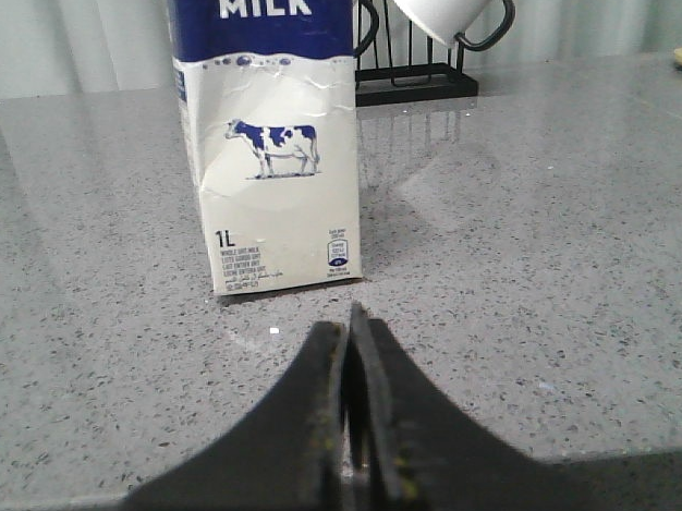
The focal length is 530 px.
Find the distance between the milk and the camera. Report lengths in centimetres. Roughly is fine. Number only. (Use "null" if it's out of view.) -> 23
